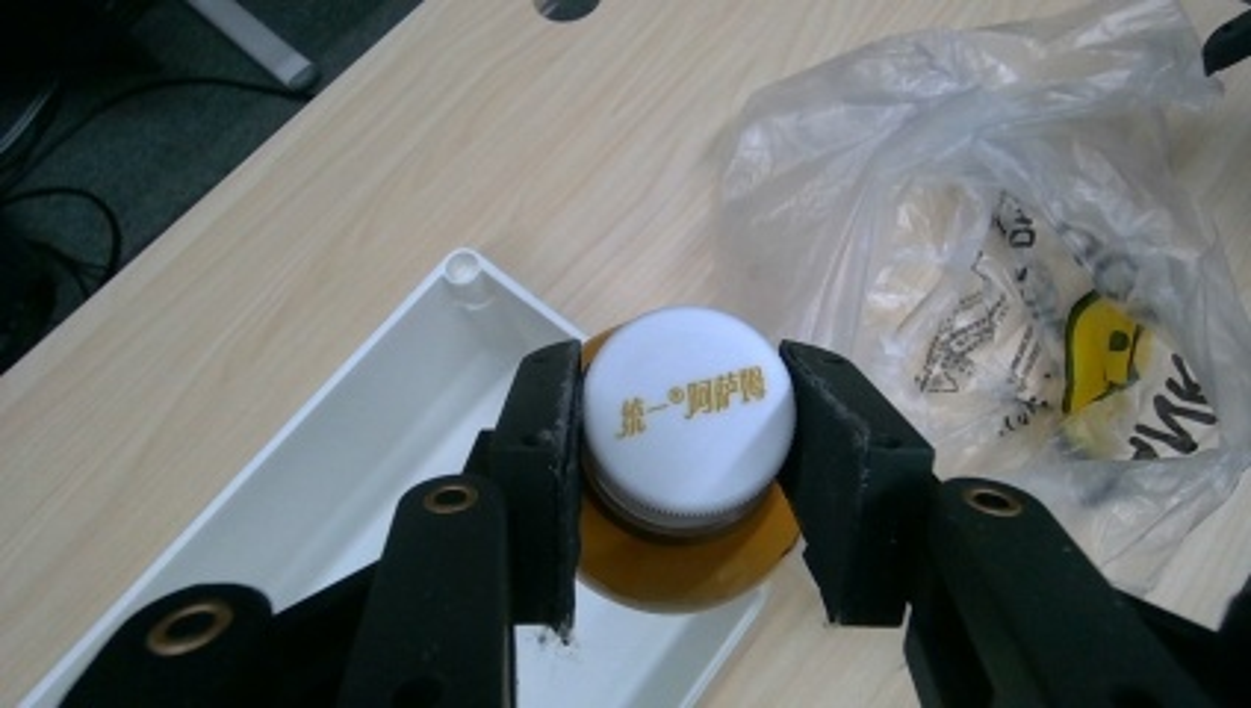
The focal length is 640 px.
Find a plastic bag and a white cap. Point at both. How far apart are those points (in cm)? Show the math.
Plastic bag: at (966, 234), depth ≈ 36.1 cm
White cap: at (688, 396), depth ≈ 9.2 cm
Offset in the image plane ≈ 19.8 cm
Depth offset = 36.1 - 9.2 = 26.9 cm
Distance = sqrt(offset in the image plane^2 + depth offset^2) = sqrt(19.8^2 + 26.9^2) = 33.4 cm
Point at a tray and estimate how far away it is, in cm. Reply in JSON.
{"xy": [287, 529], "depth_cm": 31.7}
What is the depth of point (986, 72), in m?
0.350
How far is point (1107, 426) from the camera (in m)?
0.306
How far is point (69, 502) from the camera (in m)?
0.365
